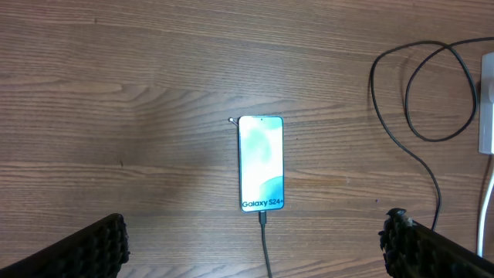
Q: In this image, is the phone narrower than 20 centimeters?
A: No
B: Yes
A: B: Yes
